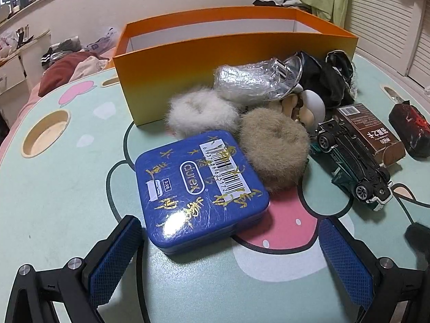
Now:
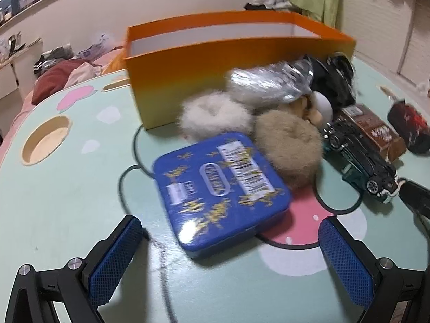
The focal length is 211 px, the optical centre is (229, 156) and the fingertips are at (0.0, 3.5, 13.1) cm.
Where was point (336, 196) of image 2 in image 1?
[323, 200]
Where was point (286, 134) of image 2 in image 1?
[270, 133]
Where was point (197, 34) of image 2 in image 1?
[195, 29]
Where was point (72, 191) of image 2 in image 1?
[66, 185]
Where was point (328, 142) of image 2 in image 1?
[318, 143]
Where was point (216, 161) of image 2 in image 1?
[196, 159]
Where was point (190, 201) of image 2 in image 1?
[165, 198]
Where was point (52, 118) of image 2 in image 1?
[53, 112]
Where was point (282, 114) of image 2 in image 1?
[269, 112]
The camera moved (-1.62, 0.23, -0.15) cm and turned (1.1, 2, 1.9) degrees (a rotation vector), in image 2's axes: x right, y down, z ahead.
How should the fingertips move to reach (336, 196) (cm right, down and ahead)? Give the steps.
Same point in image 1: (323, 200)
Lens distortion: too large to triangulate
Depth by eye: about 14.0 cm
Right of the camera: about 8.0 cm
Down from the camera: about 3.0 cm
Offset = (right, down, depth) - fingertips = (8.0, 3.0, 14.0) - (0.0, 3.5, 13.1) = (8.0, -0.5, 0.9) cm
Would closing now pinch that exact spot? no
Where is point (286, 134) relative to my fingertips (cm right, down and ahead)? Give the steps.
Same point in image 1: (270, 133)
Lens distortion: small
Corrected for the turn = (270, 133) rotated by (-1.1, -2, -1.9) degrees = (262, 136)
Disparity in x = 262 - 286 = -24 px
Pixels from centre = 262 - 229 = 33 px
Depth = (focal length * move right - pixels from centre * move ahead) / disparity = (211 * (-1.62) - 33 * (-0.15)) / (-24) = (-341.82 - (-4.95)) / (-24) = -336.87 / (-24) = 14.0 cm
Right of the camera = (x - centre x) * depth / focal length = (286 - 229) * 14.0 / 211 = 3.8 cm
Down from the camera = (y - centre y) * depth / focal length = (134 - 156) * 14.0 / 211 = -1.5 cm
Offset = (right, down, depth) - fingertips = (3.8, -1.5, 14.0) - (0.0, 3.5, 13.1) = (3.8, -5.0, 0.9) cm
Would closing now pinch that exact spot? no
